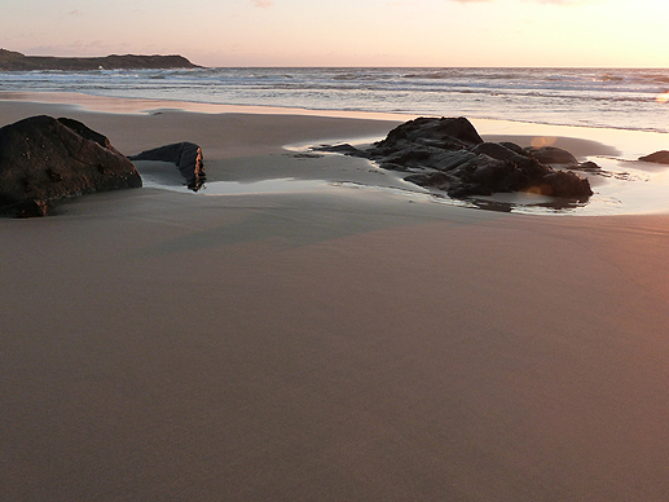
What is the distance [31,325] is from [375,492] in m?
1.49

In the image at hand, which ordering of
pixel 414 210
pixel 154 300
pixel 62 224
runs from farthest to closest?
pixel 414 210
pixel 62 224
pixel 154 300

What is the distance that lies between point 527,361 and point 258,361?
3.04 ft

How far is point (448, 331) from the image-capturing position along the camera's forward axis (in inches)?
90.3

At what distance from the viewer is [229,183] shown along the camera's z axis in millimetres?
5926

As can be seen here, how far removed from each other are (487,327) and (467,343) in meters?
0.18

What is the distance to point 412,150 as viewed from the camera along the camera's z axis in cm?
773

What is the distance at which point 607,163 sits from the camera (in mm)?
8113

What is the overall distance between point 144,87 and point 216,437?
105 ft

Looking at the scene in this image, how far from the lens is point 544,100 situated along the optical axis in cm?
2088

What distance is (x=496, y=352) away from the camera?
2139mm

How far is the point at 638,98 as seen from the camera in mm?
21885

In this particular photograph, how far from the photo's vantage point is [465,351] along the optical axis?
2.15 meters

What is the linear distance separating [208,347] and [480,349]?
976mm

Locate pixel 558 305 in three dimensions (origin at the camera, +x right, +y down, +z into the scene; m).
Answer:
(0.96, 0.23, 2.58)

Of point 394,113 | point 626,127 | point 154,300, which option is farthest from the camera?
point 394,113

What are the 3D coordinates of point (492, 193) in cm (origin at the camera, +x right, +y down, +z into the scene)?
(155, -57, 585)

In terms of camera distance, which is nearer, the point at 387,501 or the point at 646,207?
the point at 387,501

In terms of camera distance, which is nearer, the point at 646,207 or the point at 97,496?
the point at 97,496

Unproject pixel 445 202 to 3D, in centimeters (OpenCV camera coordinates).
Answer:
(99, -43, 527)

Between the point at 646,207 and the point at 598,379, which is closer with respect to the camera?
the point at 598,379

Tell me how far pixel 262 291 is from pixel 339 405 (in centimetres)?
98

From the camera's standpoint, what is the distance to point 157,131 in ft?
35.4
